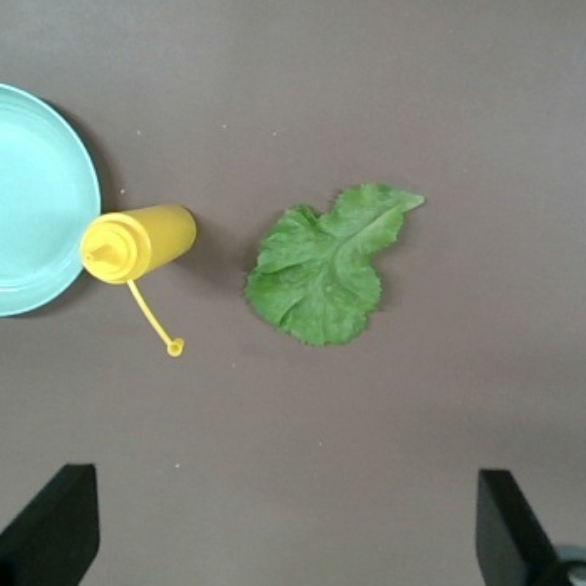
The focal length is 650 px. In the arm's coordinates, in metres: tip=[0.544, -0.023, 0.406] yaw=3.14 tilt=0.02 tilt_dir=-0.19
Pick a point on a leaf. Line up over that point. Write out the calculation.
Leaf: at (315, 282)
Going straight down, the gripper lands at: (329, 265)
Error right in the image ≈ -0.012 m
Error up in the image ≈ -0.015 m
Image right, in the arm's axes = (cos(yaw), sin(yaw)) = (cos(3.14), sin(3.14)) = (-1.000, 0.002)
Image up, in the arm's axes = (-sin(yaw), cos(yaw)) = (-0.002, -1.000)
Move = error right * image right + error up * image up = -0.012 * (-1.000, 0.002) + (-0.015) * (-0.002, -1.000) = (0.012, 0.015) m
New position = tip + move = (0.544, -0.023) + (0.012, 0.015) = (0.556, -0.008) m
Length of the move = sqrt(0.012^2 + 0.015^2) = 0.019 m
Lined up before the move (within 0.02 m)? 0.019 < 0.02, so yes
